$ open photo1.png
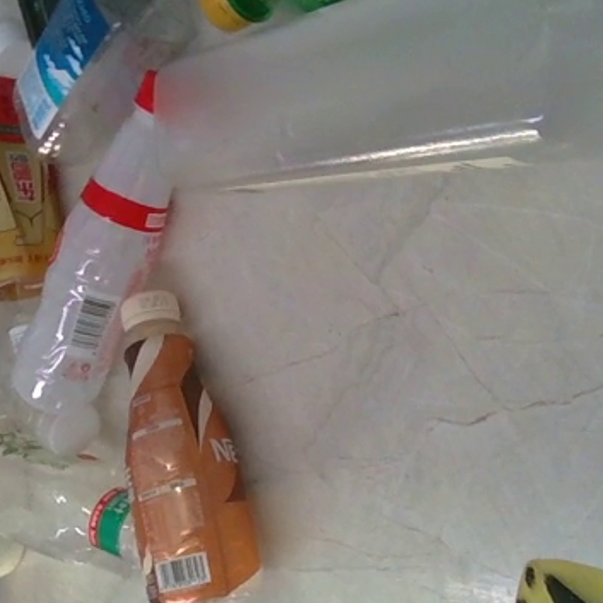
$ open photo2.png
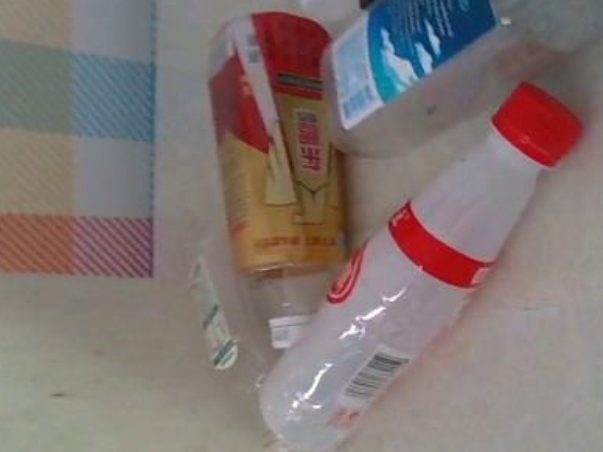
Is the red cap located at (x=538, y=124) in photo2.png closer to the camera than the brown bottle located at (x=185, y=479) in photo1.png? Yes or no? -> yes
